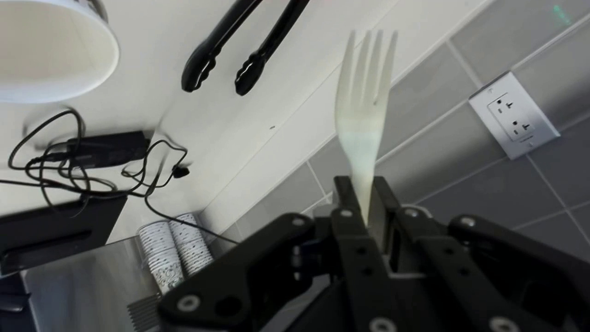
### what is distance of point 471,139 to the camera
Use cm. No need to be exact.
64 cm

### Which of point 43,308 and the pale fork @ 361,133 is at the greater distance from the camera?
point 43,308

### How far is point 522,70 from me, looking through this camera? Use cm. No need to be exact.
58 cm

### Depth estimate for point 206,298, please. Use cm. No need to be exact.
8 cm

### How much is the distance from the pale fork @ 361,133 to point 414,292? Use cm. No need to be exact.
9 cm

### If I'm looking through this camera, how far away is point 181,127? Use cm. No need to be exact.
63 cm

